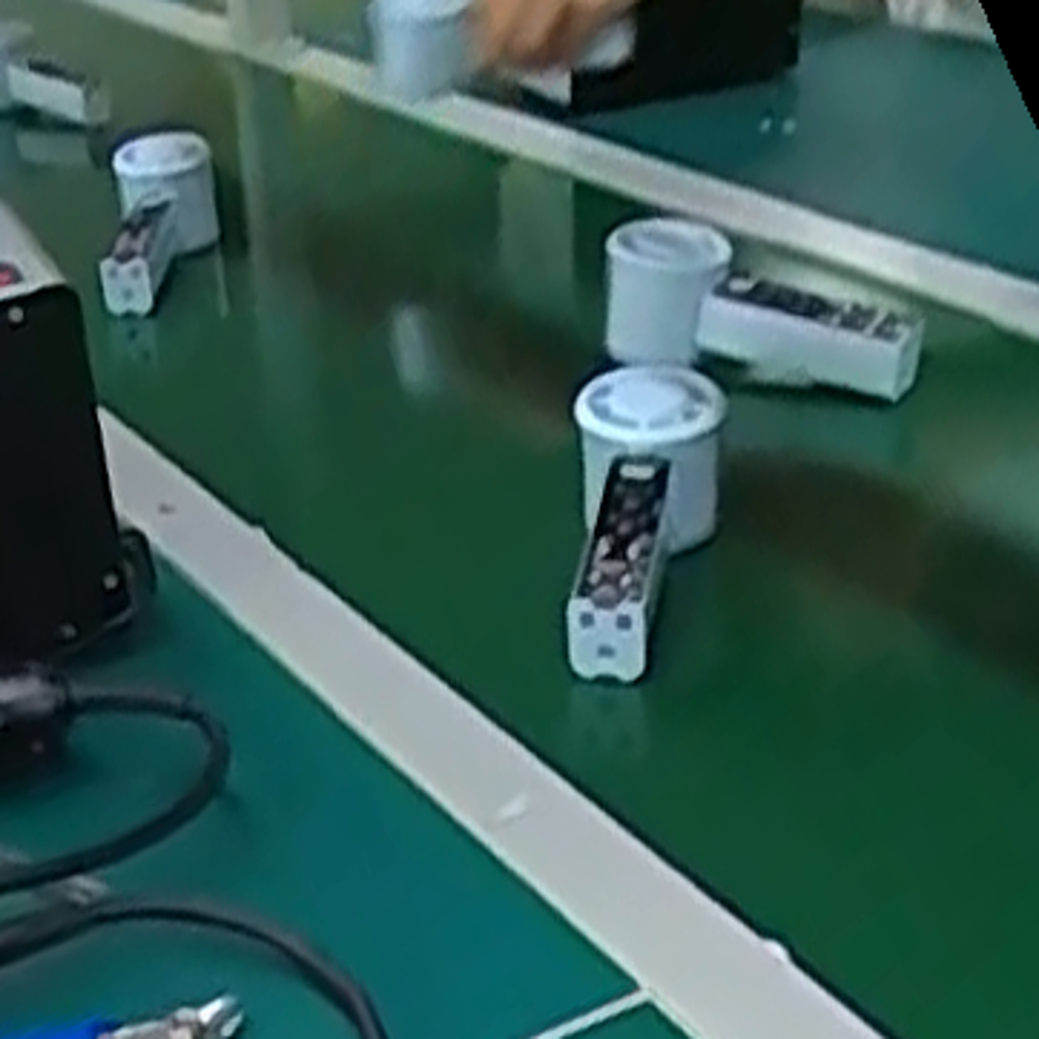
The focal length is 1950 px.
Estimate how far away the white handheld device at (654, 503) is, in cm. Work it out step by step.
Opposite edges: (644, 362), (632, 683)
Real size ≈ 12.3 cm
Apparent size = √((644 − 632)² + (683 − 362)²) = 321 px
Depth = focal length × real size ÷ apparent size = 1950 × 12.3 ÷ 321 = 74.7 cm
